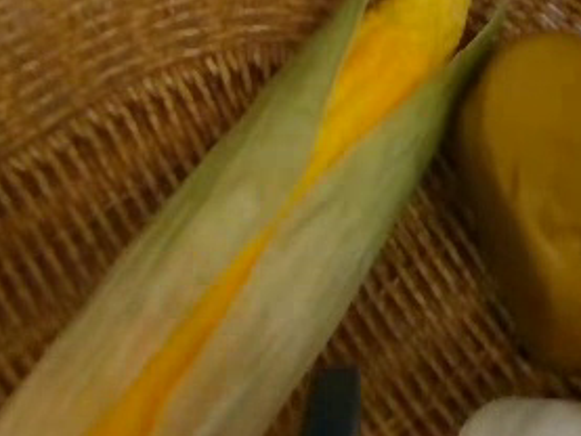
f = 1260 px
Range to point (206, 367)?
11.4 inches.

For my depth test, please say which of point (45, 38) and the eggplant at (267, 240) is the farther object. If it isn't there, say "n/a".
n/a

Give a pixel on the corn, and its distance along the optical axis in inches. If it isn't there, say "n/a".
(229, 294), 11.6 inches

